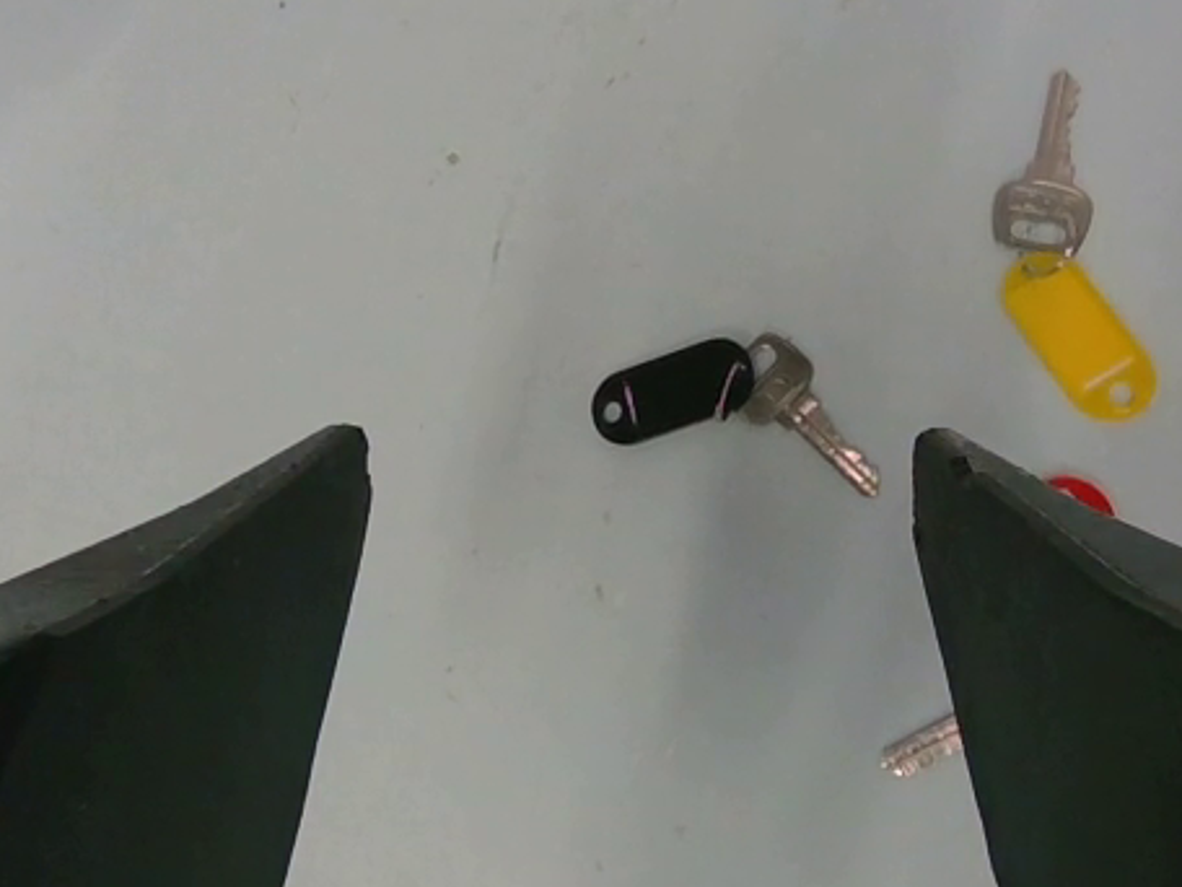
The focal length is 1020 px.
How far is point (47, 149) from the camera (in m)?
0.381
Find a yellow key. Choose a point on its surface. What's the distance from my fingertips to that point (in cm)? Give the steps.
Where the fingertips would meet: at (635, 450), depth ≈ 14.9 cm
Yellow key: at (1061, 315), depth ≈ 26.2 cm
Forward = object depth − fingertip depth = 26.2 − 14.9 = 11.3 cm
Right of the fingertips ≈ 10.9 cm
Down from the fingertips ≈ -2.2 cm
Total distance = √(forward² + right² + down²) = √(11.3² + 10.9² + (-2.2)²) = 15.9 cm
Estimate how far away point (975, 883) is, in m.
0.241
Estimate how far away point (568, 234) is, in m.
0.311
